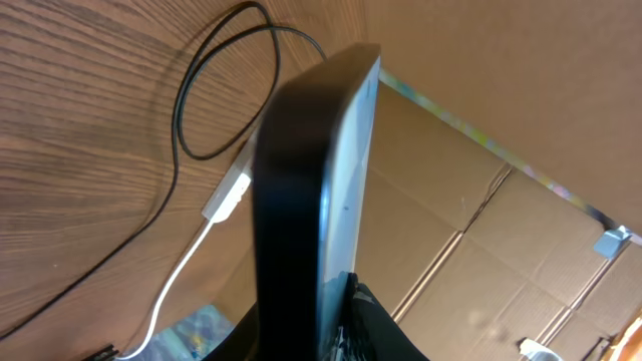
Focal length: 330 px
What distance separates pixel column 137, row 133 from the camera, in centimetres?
32.1

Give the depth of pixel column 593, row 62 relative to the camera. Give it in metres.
0.386

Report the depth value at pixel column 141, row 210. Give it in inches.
15.9

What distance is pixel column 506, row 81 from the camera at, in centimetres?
53.9

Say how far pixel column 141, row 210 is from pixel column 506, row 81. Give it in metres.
0.584

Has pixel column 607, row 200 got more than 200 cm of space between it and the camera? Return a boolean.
False

